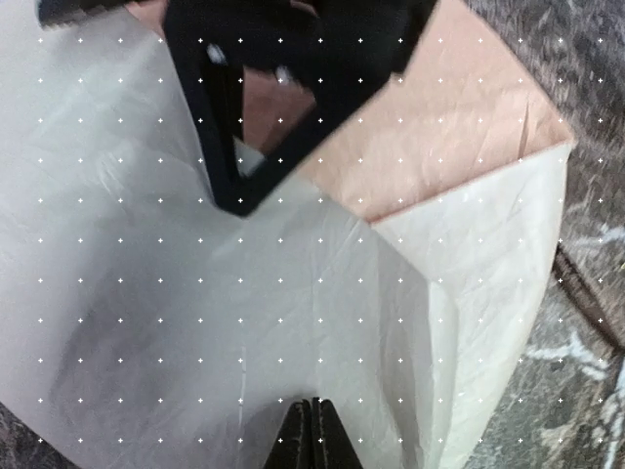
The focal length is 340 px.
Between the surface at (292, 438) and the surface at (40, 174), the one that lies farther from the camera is the surface at (40, 174).
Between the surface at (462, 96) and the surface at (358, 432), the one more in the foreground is the surface at (358, 432).
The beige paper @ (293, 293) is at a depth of 133 mm.
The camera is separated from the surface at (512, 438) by 103 mm.
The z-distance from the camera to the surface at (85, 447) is 115 mm.
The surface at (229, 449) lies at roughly 115 mm from the camera.
